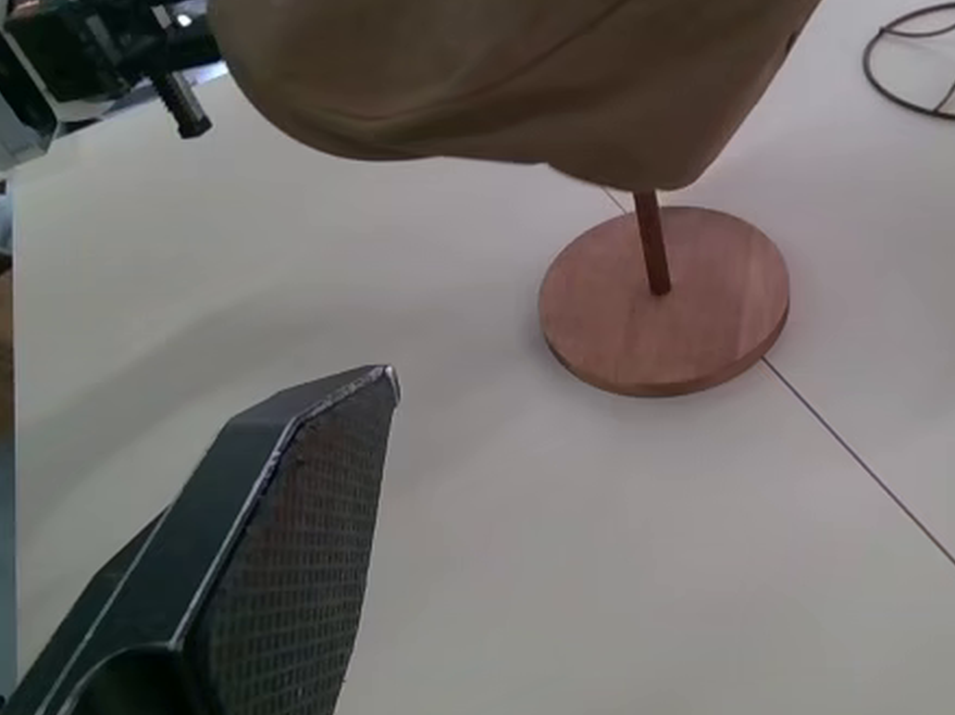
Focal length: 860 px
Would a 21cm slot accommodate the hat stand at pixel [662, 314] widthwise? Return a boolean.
True
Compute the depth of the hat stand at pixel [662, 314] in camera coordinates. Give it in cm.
47.6cm.
